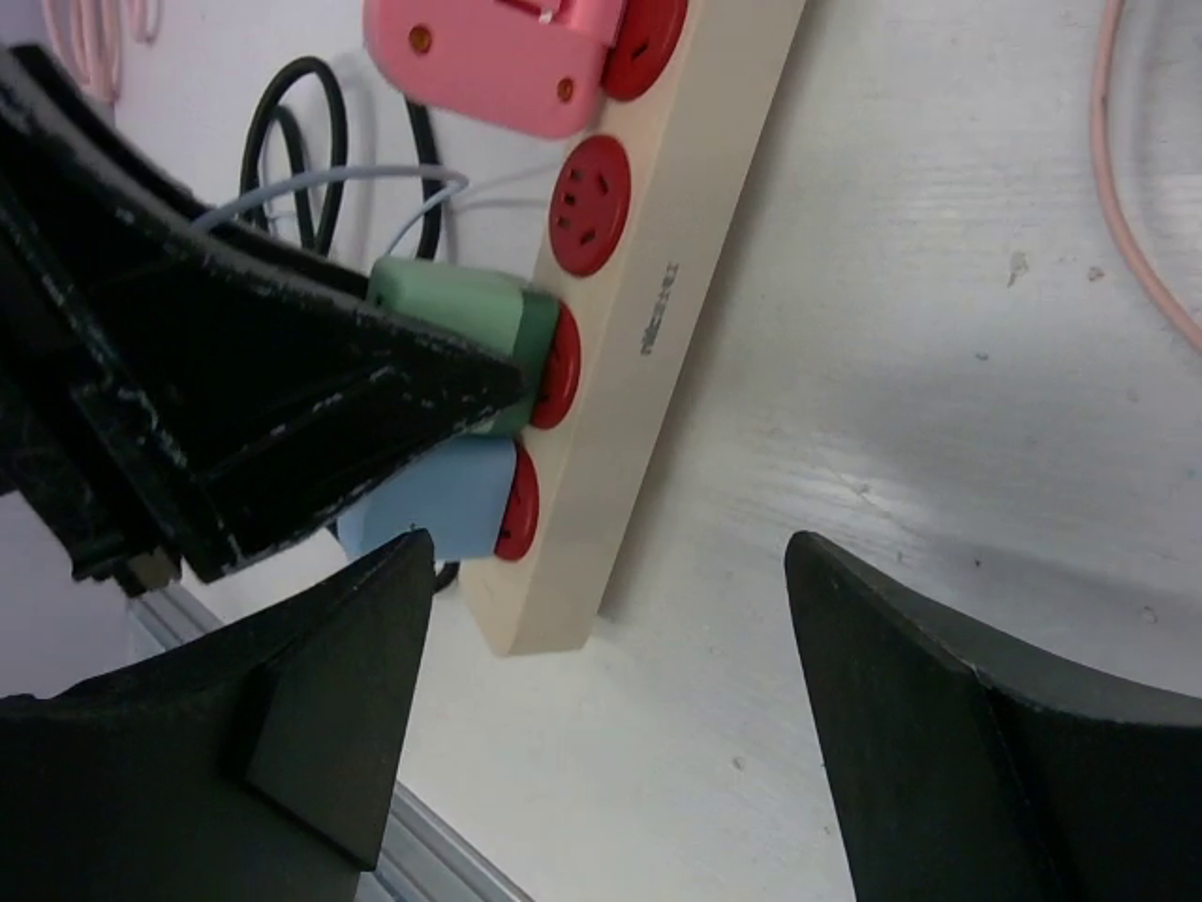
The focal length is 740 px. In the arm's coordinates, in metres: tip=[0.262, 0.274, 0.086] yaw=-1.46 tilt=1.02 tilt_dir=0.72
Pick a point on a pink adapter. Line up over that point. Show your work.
Pink adapter: at (515, 64)
Spot straight below the gripper: (798, 507)
Offset right in the picture ≈ -0.034 m
Offset up in the picture ≈ 0.105 m
Picture right, in the arm's axes = (cos(yaw), sin(yaw)) = (cos(-1.46), sin(-1.46)) = (0.111, -0.994)
Picture up, in the arm's axes = (-sin(yaw), cos(yaw)) = (0.994, 0.111)
Move = offset right * picture right + offset up * picture up = -0.034 * (0.111, -0.994) + 0.105 * (0.994, 0.111) = (0.101, 0.045) m
Target = tip + move = (0.262, 0.274) + (0.101, 0.045) = (0.363, 0.319) m
Length of the move = sqrt(0.101^2 + 0.045^2) = 0.111 m
Lined up already (within 0.02 m)? 0.111 >= 0.02, so no
